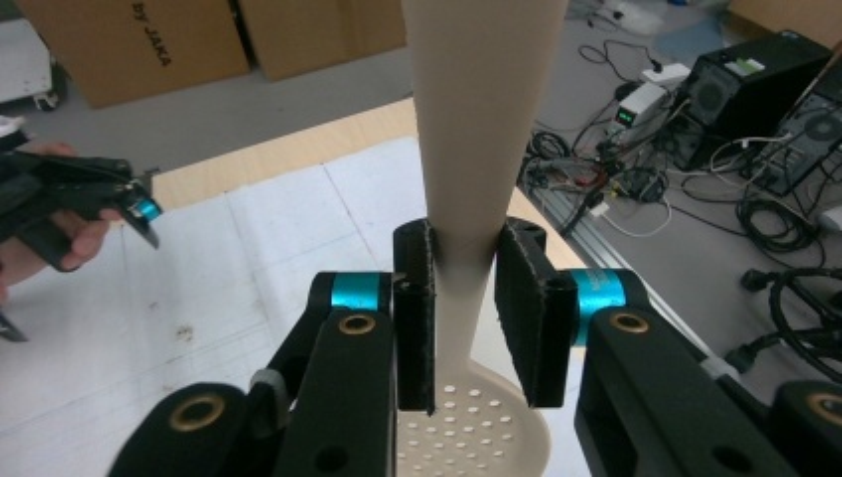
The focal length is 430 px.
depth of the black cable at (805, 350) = 39.1 inches.
